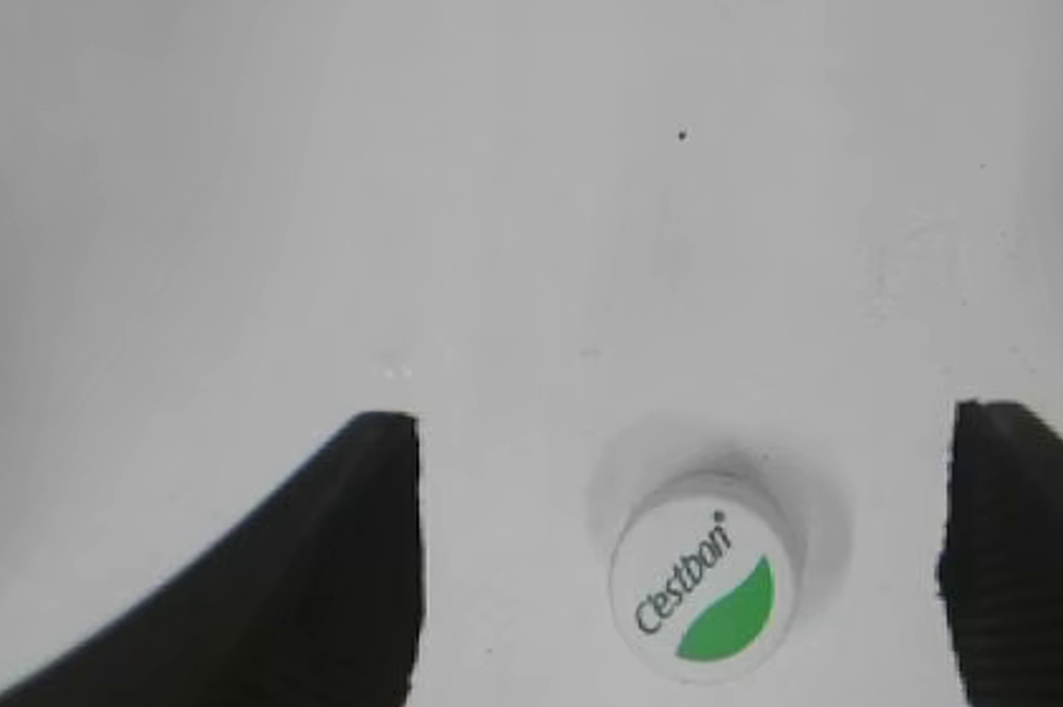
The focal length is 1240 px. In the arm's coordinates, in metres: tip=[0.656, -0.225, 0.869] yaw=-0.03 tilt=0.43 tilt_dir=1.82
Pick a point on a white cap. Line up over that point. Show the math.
White cap: at (703, 569)
Where the gripper would land: (744, 385)
Error right in the picture ~ -0.006 m
Error up in the picture ~ -0.028 m
Picture right, in the arm's axes = (cos(yaw), sin(yaw)) = (cos(-0.03), sin(-0.03)) = (1.000, -0.030)
Picture up, in the arm's axes = (-sin(yaw), cos(yaw)) = (0.030, 1.000)
Move = error right * picture right + error up * picture up = -0.006 * (1.000, -0.030) + (-0.028) * (0.030, 1.000) = (-0.007, -0.028) m
New position = tip + move = (0.656, -0.225) + (-0.007, -0.028) = (0.649, -0.253) m
Distance to move = sqrt((-0.007)**2 + (-0.028)**2) = 0.029 m
Lined up already (within 0.02 m)? 0.029 >= 0.02, so no
